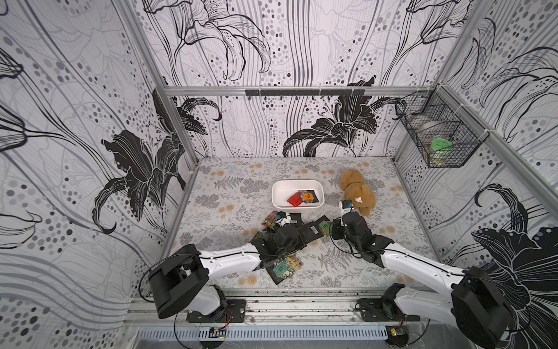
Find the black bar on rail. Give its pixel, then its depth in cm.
(346, 92), 92.5 cm
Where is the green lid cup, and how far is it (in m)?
(439, 150), 0.729 m
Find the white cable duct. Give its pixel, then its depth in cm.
(146, 334), 71.9 cm
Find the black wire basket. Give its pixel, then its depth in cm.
(443, 132), 81.1 cm
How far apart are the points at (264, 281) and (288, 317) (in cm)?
14.6
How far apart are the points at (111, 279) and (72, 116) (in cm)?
50.3
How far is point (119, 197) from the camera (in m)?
0.712
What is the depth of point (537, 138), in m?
0.576
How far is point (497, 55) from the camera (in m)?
0.683
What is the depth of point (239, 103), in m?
1.009
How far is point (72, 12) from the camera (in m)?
0.548
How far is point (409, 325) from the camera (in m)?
0.715
